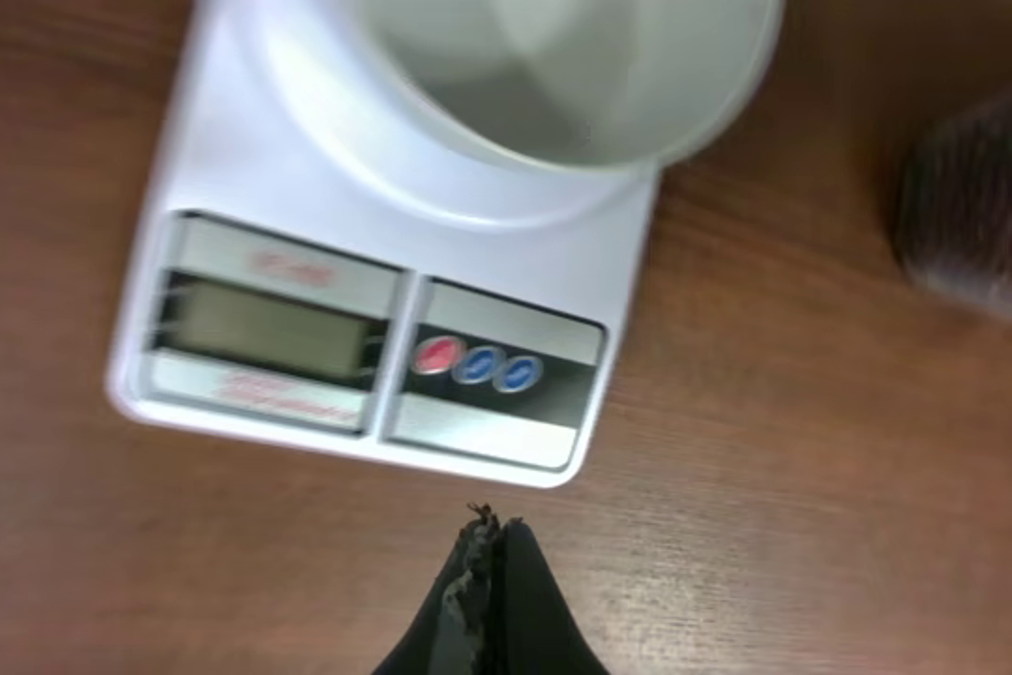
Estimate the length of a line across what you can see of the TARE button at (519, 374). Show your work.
Actual span ≈ 1.5 cm
Edge pixels: (504, 390), (536, 358)
Span in pixels = √((536 - 504)² + (390 - 358)²) = 45 px
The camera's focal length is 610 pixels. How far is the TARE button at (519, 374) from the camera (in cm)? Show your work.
Distance from the camera = focal length × actual span / span in pixels = 610 × 1.5 / 45 = 20.3 cm
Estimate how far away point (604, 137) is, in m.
0.181
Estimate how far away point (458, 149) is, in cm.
16.1
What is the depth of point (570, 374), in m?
0.215
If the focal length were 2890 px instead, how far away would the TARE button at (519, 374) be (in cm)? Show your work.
Distance from the camera = focal length × actual span / span in pixels = 2890 × 1.5 / 45 = 96.3 cm
